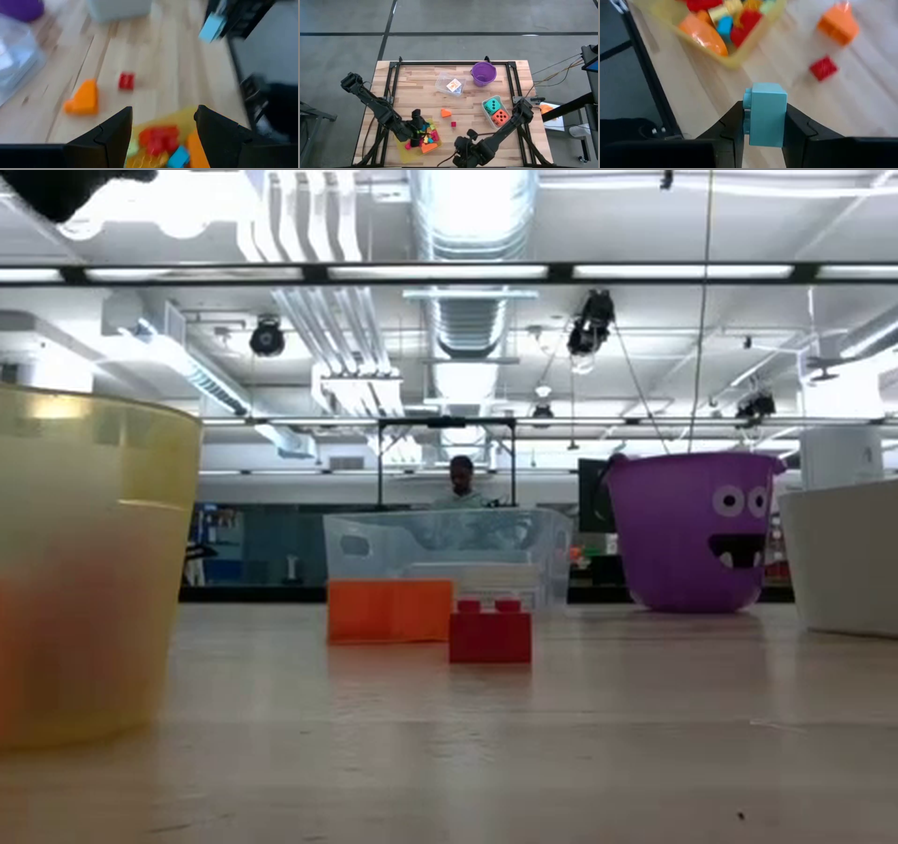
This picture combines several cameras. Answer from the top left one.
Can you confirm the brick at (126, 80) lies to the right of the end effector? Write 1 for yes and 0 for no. 0
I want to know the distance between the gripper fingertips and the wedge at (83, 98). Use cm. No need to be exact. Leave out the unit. 21
